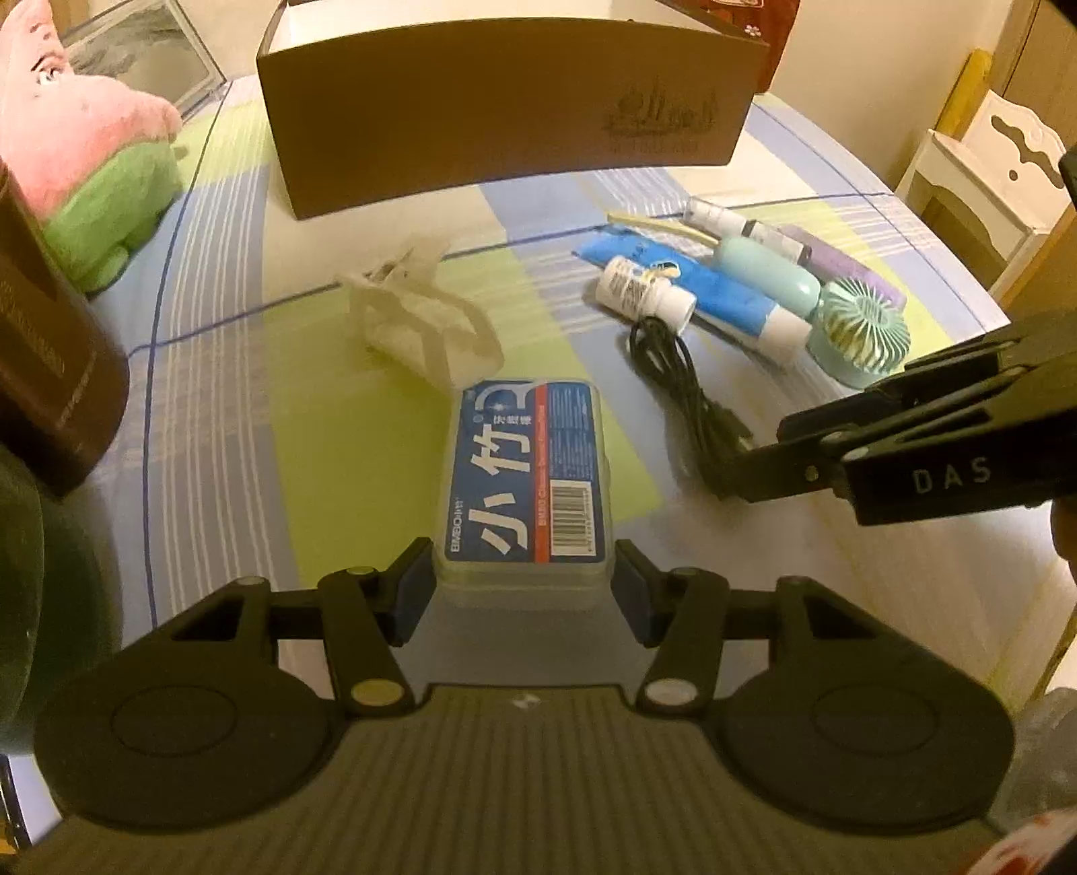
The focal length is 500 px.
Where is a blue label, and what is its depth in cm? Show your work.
Pixel: (526, 485)
Endpoints: (451, 473), (601, 478)
Span in the image = sqrt((601 - 451)^2 + (478 - 473)^2) = 150 px
True span ≈ 4.5 cm
Distance from the camera = focal length * true span / span in the image = 500 * 4.5 / 150 = 15.0 cm
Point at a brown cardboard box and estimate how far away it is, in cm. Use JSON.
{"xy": [505, 115], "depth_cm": 26.7}
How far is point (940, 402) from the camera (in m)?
0.105
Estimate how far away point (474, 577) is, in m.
0.135
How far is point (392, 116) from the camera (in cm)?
24.2
